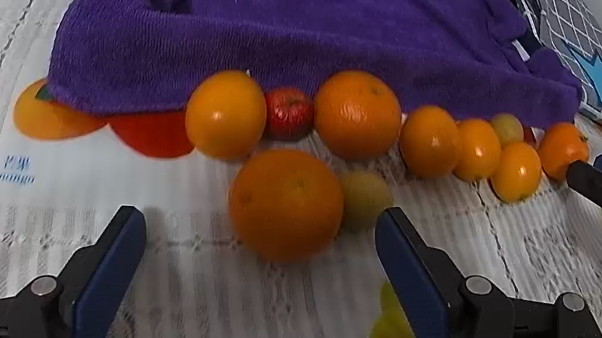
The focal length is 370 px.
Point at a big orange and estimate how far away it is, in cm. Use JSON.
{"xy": [286, 205], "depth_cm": 11.0}
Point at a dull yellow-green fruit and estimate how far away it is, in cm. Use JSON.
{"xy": [365, 200], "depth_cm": 13.1}
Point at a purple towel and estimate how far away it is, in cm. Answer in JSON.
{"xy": [297, 2], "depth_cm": 23.1}
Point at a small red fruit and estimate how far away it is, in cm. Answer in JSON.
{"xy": [289, 114], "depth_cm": 15.3}
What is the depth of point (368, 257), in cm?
13.4
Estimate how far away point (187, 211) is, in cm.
13.0
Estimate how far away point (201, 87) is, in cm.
13.9
